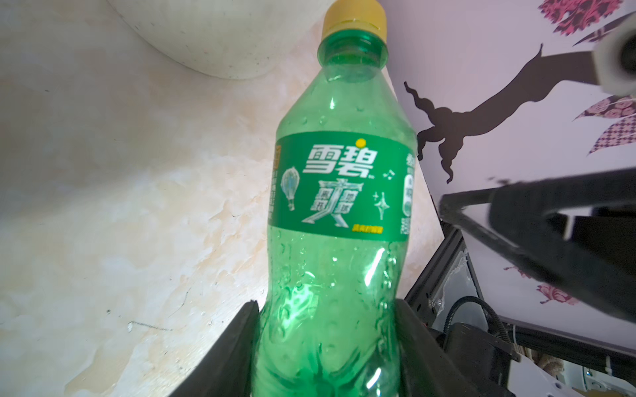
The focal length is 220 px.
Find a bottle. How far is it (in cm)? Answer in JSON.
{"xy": [341, 199], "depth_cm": 6.8}
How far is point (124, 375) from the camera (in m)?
0.187
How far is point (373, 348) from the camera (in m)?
0.068
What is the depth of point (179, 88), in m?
0.238
